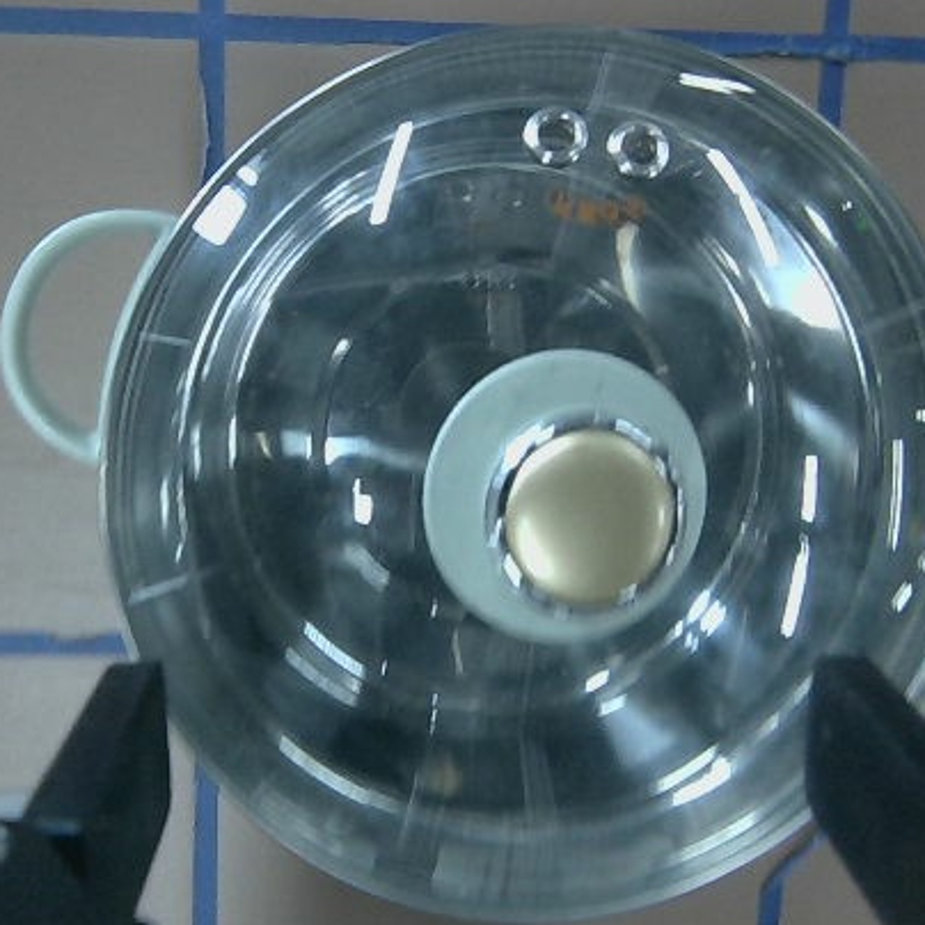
the lid at (539, 392) horizontal side vs hand ... right
TCP to the lid at (539, 392) along tool axis ... 0.10 meters
Image-frame vertical shift to point the jaws at the lid at (539, 392) ... up
